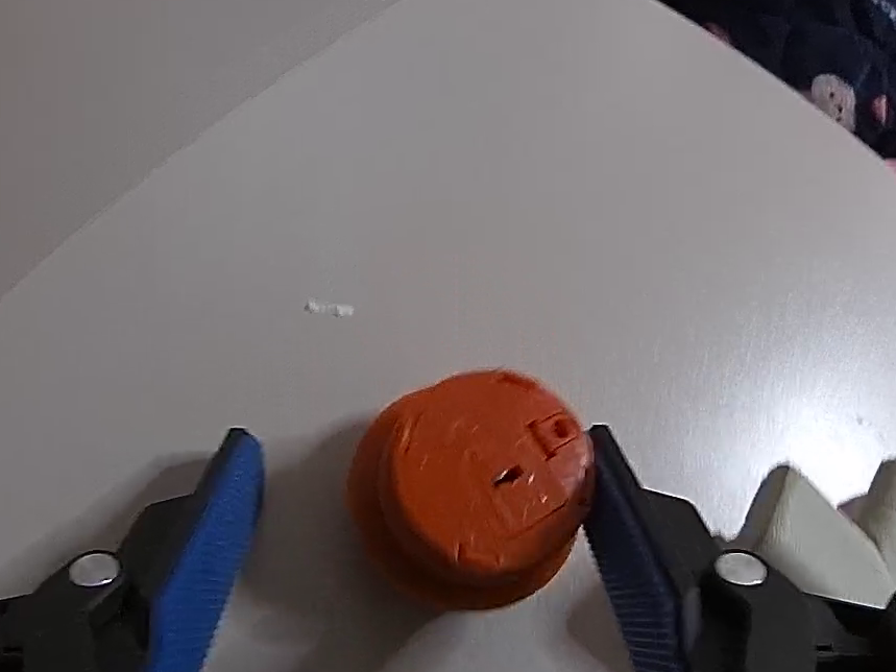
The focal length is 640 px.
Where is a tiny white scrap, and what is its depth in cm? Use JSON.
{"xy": [331, 310], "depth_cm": 14.5}
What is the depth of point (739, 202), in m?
0.192
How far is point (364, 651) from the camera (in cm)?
10.9
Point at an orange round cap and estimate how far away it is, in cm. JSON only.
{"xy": [471, 496], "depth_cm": 9.6}
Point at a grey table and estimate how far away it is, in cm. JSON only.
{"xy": [628, 219], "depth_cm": 17.8}
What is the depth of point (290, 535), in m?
0.118
